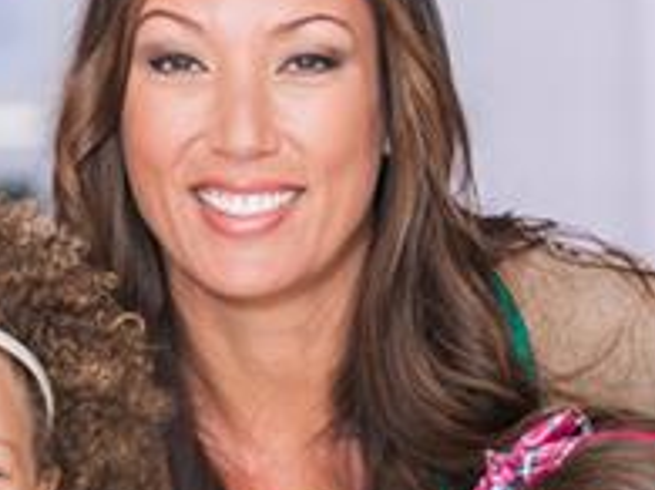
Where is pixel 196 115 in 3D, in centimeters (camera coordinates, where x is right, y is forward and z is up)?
(-11, 282, 11)

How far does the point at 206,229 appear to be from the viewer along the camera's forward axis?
2824 mm

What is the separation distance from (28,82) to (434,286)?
5017 mm

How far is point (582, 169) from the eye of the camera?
715 centimetres

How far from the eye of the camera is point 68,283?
2655 mm

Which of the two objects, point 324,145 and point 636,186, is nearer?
point 324,145

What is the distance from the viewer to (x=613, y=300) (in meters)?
2.90

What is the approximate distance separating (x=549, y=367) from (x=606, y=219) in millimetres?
4266

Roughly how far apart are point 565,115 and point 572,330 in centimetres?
426

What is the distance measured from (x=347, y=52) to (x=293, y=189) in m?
0.13

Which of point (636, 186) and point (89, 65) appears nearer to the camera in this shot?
point (89, 65)

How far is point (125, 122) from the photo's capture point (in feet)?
9.41

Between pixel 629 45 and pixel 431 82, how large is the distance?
14.1 ft

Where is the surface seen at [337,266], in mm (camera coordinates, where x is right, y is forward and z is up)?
(9, 2925, -19)

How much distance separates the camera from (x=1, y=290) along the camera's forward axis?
2587 mm

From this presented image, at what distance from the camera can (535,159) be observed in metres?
7.15

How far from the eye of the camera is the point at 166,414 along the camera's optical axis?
282 cm

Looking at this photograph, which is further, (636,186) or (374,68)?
(636,186)

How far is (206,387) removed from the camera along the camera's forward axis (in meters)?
2.92

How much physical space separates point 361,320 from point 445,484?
0.57 feet

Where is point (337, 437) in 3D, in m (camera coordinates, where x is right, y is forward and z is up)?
(0.01, 2.91, -0.17)
